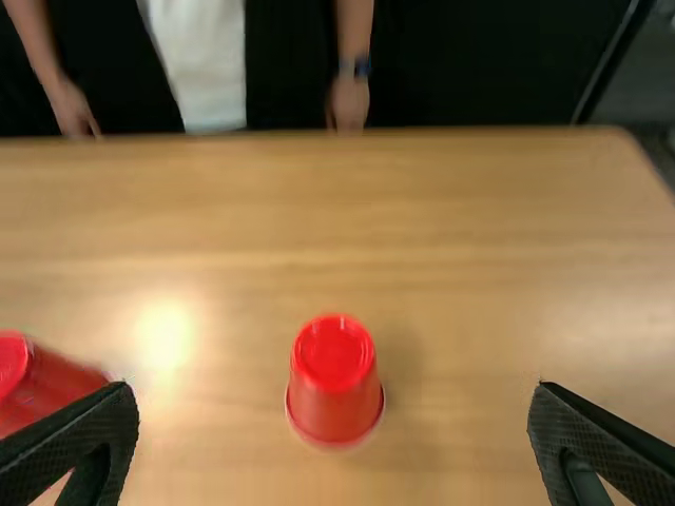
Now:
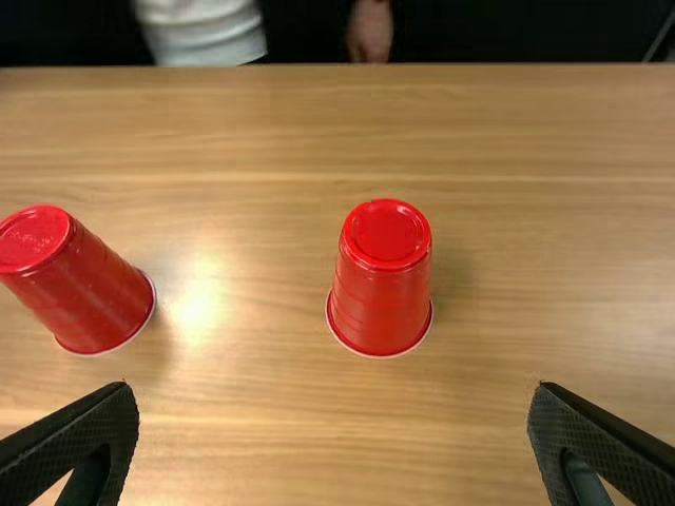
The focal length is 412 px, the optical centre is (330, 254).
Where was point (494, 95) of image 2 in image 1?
[440, 168]
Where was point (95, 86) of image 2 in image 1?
[53, 163]
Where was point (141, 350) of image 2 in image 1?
hidden
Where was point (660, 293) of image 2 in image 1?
[588, 369]
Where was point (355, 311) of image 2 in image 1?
[309, 417]
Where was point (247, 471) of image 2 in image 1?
out of view
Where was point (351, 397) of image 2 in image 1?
[309, 493]
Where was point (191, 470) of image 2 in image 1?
out of view
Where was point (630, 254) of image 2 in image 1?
[562, 331]
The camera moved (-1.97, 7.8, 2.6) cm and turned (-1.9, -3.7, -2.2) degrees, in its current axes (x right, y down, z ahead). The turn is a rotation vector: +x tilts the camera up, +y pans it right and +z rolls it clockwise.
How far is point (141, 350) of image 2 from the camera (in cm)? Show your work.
Same point in image 1: hidden, so can't triangulate
Estimated depth ≈ 36.2 cm
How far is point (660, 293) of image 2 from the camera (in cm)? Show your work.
Same point in image 1: (588, 369)
Lens distortion: small
Corrected for the turn = (588, 369) rotated by (1.9, 3.7, 2.2) degrees = (619, 370)
Parallax in y = 370 − 293 = 77 px
Pixels from centre = 370 − 254 = 116 px
Depth = (focal length × move down − pixels from centre × move ahead) / parallax = (412 × 7.8 − 116 × 2.6) / 77 = (3213.6 − 301.6) / 77 = 2912 / 77 = 37.8 cm
